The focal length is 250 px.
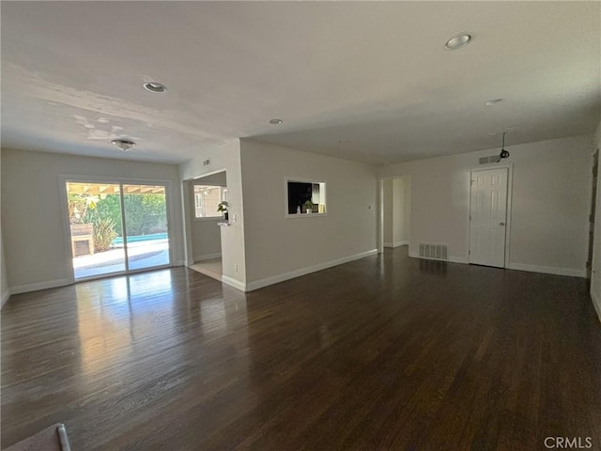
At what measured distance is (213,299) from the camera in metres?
4.12

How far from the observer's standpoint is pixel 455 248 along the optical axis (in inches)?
243

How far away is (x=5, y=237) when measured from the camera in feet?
14.8

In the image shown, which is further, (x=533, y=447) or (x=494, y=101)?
(x=494, y=101)

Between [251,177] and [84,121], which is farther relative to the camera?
[251,177]

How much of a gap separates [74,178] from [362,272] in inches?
255

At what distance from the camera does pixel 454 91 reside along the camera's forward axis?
2660mm

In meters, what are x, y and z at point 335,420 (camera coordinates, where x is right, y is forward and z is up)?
(0.24, 1.70, -1.34)

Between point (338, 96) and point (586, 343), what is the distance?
3.64 metres

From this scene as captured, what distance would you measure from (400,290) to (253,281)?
2.59m

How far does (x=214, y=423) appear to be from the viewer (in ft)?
5.61

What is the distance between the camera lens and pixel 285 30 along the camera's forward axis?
1685 millimetres

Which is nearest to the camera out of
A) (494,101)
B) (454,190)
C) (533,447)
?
(533,447)

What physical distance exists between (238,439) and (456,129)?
15.8ft

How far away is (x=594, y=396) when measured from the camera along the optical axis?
6.06ft

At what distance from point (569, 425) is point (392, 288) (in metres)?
2.76

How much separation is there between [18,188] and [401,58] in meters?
6.66

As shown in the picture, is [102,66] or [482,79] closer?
[102,66]

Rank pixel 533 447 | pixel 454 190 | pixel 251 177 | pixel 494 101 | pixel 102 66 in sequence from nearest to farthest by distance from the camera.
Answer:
pixel 533 447, pixel 102 66, pixel 494 101, pixel 251 177, pixel 454 190

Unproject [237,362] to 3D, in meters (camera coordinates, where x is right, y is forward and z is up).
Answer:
(-0.61, 2.40, -1.32)

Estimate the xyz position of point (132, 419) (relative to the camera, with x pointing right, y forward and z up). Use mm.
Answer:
(-1190, 1756, -1377)

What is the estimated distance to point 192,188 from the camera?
6.91 metres

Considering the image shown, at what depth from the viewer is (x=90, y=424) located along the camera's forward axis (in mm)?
1729
